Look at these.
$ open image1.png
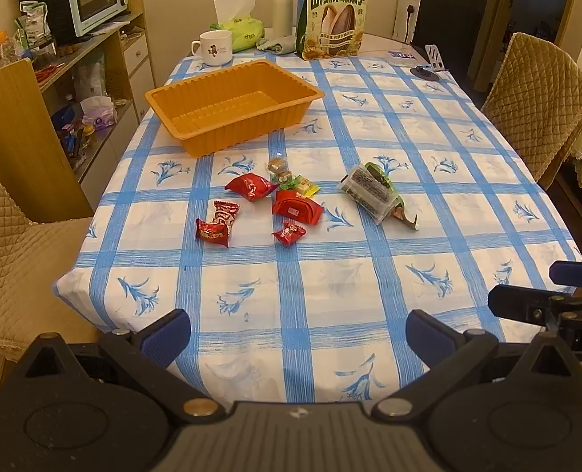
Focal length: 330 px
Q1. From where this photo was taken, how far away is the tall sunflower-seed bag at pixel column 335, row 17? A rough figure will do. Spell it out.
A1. seven hundred thirty-one millimetres

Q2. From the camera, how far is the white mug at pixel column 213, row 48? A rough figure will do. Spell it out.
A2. seven hundred thirty millimetres

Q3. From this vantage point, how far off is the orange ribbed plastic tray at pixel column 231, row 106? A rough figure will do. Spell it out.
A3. six hundred twenty-seven millimetres

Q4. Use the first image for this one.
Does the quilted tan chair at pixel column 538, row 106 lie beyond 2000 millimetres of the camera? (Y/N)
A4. N

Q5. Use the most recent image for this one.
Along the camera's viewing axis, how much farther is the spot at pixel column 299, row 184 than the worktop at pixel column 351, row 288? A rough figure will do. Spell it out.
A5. ninety-one millimetres

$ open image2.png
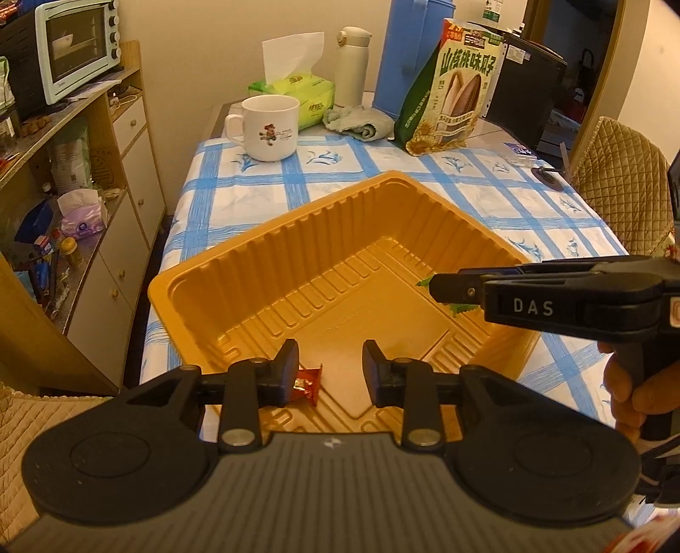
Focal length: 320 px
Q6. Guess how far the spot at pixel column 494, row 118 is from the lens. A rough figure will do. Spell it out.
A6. eight hundred ninety-eight millimetres

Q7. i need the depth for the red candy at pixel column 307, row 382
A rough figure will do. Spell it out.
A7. two hundred twelve millimetres

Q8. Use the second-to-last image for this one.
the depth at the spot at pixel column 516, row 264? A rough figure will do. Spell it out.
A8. four hundred two millimetres

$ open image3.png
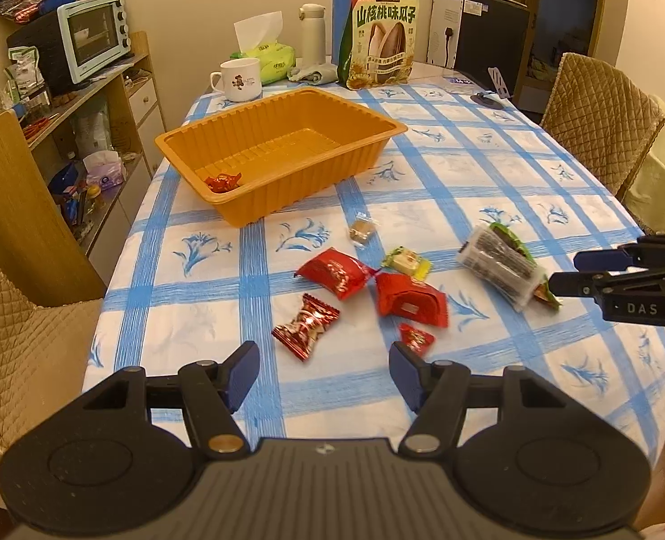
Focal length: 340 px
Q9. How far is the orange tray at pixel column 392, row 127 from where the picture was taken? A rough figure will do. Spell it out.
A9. four hundred nine millimetres

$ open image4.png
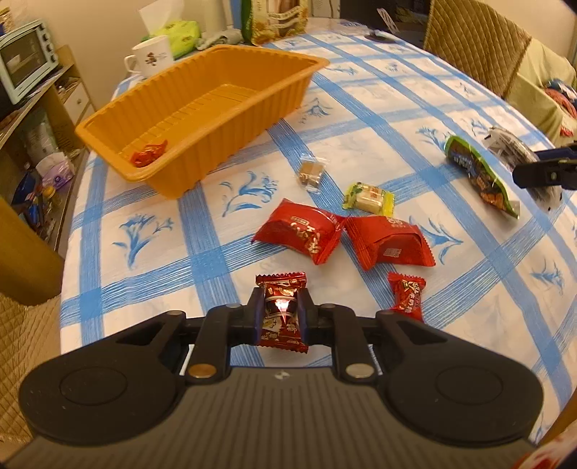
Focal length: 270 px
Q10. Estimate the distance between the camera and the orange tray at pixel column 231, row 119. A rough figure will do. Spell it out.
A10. two hundred thirty-three millimetres

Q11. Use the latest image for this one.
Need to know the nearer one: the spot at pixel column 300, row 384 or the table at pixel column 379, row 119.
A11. the spot at pixel column 300, row 384

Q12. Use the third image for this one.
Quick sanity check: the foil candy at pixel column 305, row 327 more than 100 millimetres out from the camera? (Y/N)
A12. Y

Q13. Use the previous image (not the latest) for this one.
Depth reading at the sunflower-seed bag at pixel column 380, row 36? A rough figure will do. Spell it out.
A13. five hundred ninety-four millimetres

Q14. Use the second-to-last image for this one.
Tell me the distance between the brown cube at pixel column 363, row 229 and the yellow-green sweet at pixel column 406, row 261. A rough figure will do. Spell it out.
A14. fifty-nine millimetres

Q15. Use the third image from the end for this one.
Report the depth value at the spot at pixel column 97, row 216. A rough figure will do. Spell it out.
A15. six hundred ninety-two millimetres

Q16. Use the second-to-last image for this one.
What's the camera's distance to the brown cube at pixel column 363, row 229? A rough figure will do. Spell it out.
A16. three hundred forty-four millimetres

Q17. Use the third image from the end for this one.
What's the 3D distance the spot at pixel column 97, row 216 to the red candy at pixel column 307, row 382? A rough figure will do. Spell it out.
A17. eight hundred twenty-two millimetres

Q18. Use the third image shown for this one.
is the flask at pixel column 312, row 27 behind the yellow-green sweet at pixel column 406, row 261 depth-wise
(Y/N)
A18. Y

